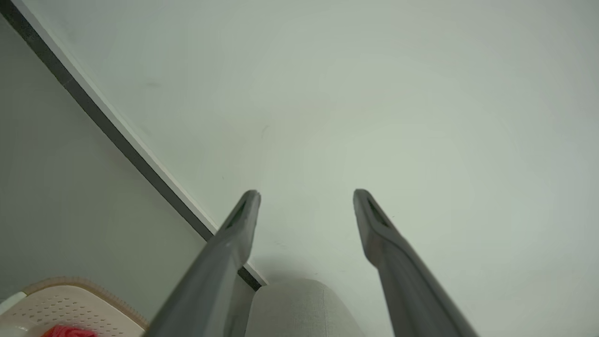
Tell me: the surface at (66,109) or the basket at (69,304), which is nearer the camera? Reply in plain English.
Between the surface at (66,109) and the basket at (69,304), the one closer to the camera is the basket at (69,304).
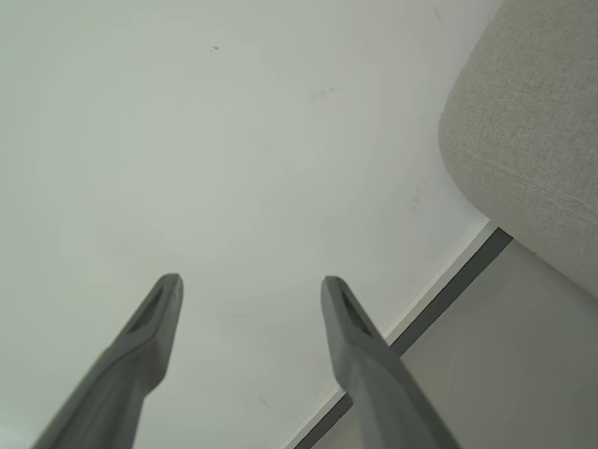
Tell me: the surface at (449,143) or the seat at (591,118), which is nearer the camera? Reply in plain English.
Between the surface at (449,143) and the seat at (591,118), the one closer to the camera is the seat at (591,118).
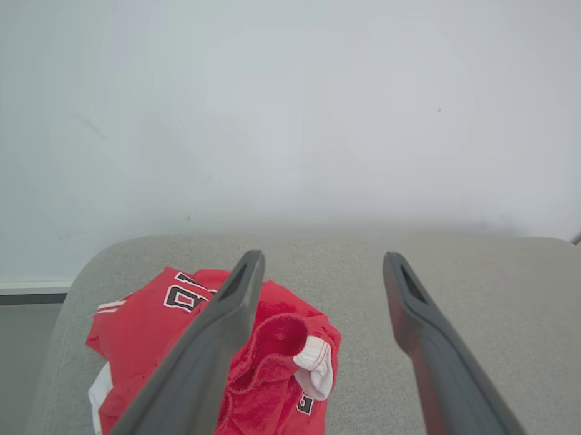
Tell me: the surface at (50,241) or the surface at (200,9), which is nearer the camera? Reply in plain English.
Between the surface at (50,241) and the surface at (200,9), the one closer to the camera is the surface at (200,9).
